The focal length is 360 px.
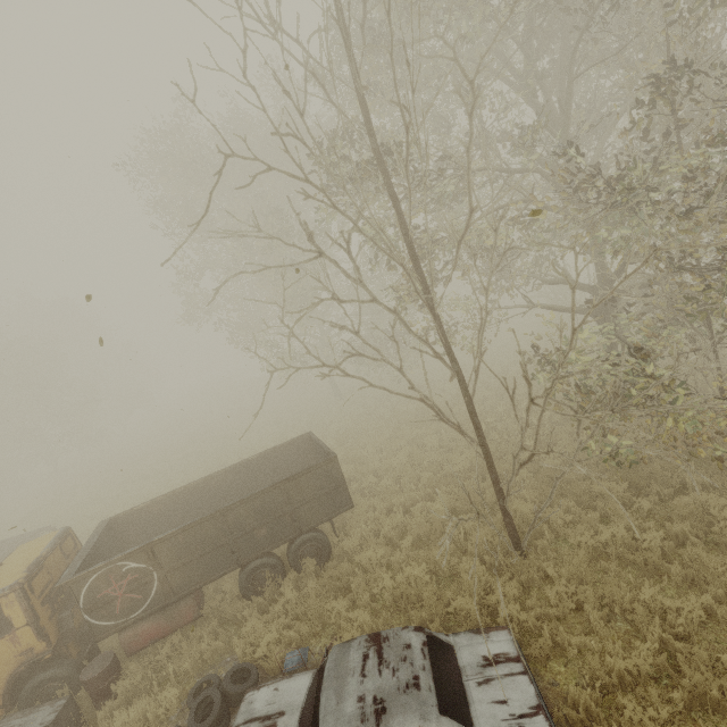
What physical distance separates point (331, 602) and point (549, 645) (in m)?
3.94

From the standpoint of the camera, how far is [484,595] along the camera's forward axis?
6723 mm

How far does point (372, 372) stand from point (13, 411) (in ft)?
88.5

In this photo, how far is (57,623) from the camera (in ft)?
24.5

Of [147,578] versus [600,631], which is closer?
[600,631]

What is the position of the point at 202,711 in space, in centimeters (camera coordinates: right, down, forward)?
(-275, 596, 623)

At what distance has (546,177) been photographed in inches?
396

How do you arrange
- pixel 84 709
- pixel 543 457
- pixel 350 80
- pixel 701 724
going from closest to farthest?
1. pixel 701 724
2. pixel 84 709
3. pixel 543 457
4. pixel 350 80

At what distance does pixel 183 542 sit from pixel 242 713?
351 centimetres

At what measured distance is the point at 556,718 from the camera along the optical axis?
471 cm

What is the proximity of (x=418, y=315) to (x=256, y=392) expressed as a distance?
82.8 feet

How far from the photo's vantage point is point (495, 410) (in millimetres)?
14430

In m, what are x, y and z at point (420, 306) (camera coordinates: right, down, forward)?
(1.64, -1.64, 10.38)

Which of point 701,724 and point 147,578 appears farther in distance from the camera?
point 147,578

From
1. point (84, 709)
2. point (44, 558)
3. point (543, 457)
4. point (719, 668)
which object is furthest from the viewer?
point (543, 457)

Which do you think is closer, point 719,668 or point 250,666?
point 719,668

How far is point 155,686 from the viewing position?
6.88 metres

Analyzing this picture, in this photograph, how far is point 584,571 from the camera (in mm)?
6344

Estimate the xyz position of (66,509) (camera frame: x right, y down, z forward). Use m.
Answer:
(-16.09, 7.91, 19.69)

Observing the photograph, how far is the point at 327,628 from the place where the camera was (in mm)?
7293

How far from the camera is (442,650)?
529 cm

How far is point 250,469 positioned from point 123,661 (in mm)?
4795
